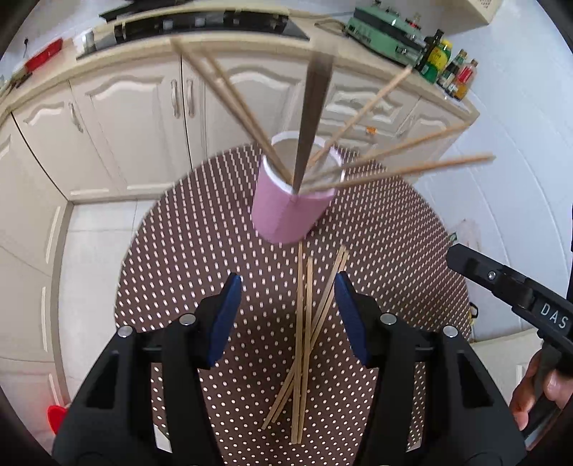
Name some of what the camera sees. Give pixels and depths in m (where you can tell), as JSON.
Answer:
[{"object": "round dotted table", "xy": [201, 229], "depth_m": 0.252}, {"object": "hob", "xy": [201, 25]}, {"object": "green appliance", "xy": [383, 28]}, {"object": "pink cup", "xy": [290, 212], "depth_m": 0.203}]

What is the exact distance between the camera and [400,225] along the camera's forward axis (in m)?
0.330

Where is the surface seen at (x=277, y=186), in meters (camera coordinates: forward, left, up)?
(0.181, 0.008, 0.029)

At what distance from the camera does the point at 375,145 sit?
0.838 metres

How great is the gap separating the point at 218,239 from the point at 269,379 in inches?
6.69

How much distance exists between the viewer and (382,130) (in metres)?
0.760

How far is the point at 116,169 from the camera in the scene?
2.253ft

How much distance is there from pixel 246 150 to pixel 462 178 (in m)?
1.054

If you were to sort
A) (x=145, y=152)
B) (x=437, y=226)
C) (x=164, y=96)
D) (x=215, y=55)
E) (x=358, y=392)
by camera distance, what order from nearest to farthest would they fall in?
(x=358, y=392), (x=437, y=226), (x=215, y=55), (x=164, y=96), (x=145, y=152)

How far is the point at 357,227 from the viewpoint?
1.007 ft

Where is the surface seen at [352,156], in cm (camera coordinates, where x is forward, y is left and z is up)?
(38.2, -11.8, 11.9)

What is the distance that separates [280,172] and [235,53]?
0.479 m

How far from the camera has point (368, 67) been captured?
1.640ft

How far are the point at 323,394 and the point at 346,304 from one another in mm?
183

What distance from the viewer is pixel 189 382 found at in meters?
0.045

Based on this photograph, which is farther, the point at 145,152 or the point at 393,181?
the point at 145,152

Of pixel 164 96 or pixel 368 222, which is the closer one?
pixel 368 222

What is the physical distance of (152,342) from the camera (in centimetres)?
6.3
